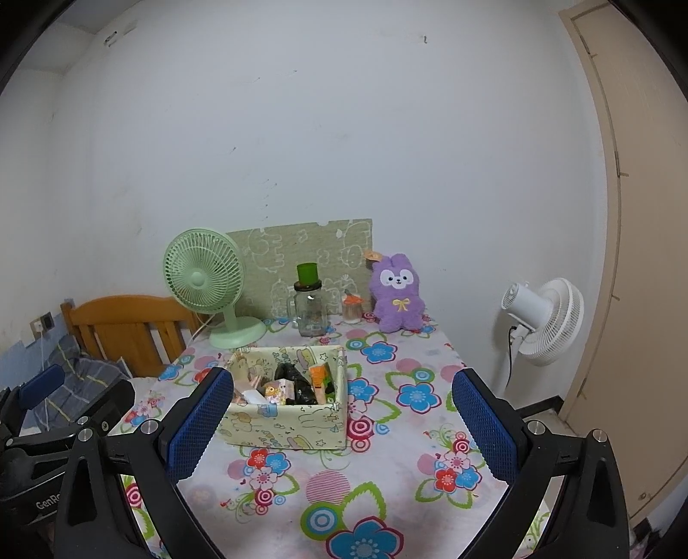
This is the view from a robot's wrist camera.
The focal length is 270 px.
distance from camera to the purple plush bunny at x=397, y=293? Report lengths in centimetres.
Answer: Maybe 67.2 centimetres.
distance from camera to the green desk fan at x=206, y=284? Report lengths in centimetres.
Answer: Maybe 54.7 centimetres.
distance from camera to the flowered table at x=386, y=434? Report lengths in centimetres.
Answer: Maybe 36.3 centimetres.
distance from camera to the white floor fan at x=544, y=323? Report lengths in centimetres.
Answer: Maybe 61.9 centimetres.
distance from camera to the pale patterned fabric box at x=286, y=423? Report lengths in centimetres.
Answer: Maybe 31.7 centimetres.
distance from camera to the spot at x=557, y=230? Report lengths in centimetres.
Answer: Maybe 72.9 centimetres.
